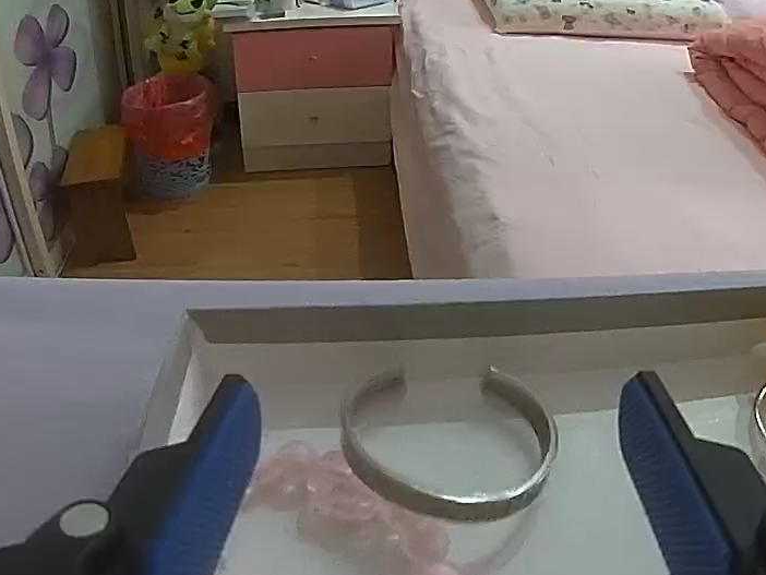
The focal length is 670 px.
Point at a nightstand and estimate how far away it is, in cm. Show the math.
Pixel: (313, 72)
Edges: (311, 3), (317, 167)
Apparent size = sqrt((317 - 311)^2 + (167 - 3)^2) = 164 px
Real size ≈ 46.2 cm
Depth = focal length * real size / apparent size = 670 * 46.2 / 164 = 188.7 cm
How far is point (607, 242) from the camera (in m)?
0.885
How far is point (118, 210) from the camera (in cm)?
144.8
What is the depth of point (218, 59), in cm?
183.1
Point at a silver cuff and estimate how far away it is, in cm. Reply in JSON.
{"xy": [422, 501], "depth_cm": 17.6}
